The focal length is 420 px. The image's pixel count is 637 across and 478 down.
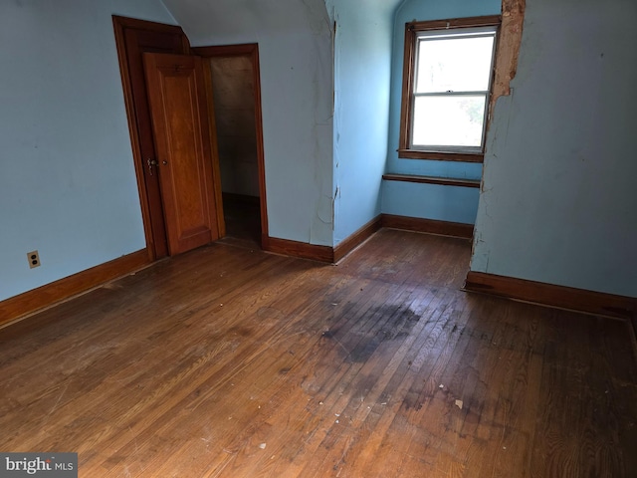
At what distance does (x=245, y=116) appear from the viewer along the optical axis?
5.41 m

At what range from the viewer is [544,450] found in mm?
1828

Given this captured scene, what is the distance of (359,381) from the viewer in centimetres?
228

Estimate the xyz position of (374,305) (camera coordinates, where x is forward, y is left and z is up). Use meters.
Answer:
(3.13, -0.42, -0.50)

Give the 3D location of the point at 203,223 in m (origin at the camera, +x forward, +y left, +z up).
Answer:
(4.38, 1.21, 0.16)

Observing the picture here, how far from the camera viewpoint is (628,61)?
8.40 feet

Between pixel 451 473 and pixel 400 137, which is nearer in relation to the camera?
pixel 451 473

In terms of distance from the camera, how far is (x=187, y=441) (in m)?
1.89

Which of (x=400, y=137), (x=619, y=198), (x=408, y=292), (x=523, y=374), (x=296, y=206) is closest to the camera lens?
(x=523, y=374)

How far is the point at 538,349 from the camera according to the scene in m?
2.55

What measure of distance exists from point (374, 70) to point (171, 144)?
2.11 m

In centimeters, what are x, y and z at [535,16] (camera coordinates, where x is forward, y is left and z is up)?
(269, -141, 144)

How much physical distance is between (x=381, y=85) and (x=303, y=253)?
1972mm

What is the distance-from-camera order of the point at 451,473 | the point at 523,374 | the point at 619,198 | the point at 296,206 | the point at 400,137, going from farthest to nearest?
the point at 400,137, the point at 296,206, the point at 619,198, the point at 523,374, the point at 451,473

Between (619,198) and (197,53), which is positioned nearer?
(619,198)

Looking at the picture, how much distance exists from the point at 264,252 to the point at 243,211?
64.6 inches

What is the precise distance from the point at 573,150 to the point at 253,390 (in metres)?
2.57

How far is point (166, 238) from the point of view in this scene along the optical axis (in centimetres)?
405

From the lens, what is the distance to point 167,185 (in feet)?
12.8

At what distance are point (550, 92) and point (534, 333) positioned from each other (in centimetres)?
160

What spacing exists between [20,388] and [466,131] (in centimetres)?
437

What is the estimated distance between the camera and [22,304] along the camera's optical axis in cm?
297

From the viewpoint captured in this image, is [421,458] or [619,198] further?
[619,198]
